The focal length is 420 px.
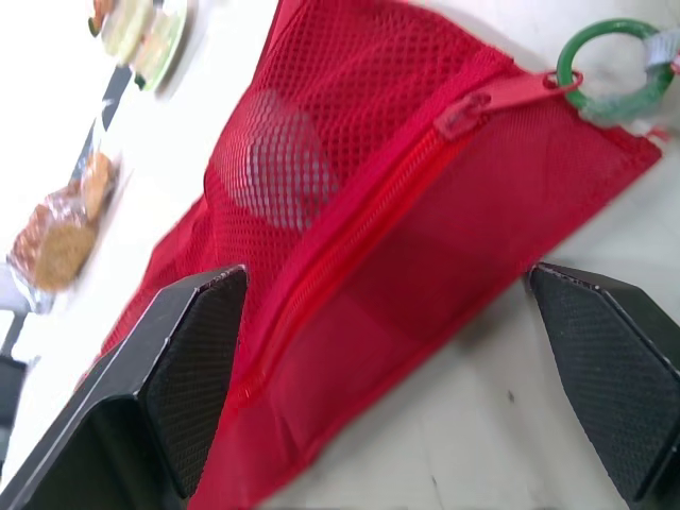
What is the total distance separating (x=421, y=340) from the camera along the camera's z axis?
10.3 cm

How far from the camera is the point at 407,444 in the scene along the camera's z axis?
11.1 cm

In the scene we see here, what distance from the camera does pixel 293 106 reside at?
14.0cm

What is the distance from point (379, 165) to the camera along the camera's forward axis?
10.6cm

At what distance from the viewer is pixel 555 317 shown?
0.09 m

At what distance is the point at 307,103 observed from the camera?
13.6cm

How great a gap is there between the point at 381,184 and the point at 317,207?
0.03m

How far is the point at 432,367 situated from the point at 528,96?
0.07 m

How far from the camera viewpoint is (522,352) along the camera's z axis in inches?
3.87

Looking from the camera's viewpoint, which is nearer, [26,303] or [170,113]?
[170,113]

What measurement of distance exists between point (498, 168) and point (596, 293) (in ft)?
0.12

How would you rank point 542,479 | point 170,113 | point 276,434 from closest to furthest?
point 542,479
point 276,434
point 170,113

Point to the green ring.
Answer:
(611,64)

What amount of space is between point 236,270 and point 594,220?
7.8 centimetres

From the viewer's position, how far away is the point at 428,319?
0.10 m

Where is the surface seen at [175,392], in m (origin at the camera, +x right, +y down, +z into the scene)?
(-0.025, 0.021, 0.063)

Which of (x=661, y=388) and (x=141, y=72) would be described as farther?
(x=141, y=72)

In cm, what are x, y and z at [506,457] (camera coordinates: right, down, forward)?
(3.8, 4.6, 9.3)
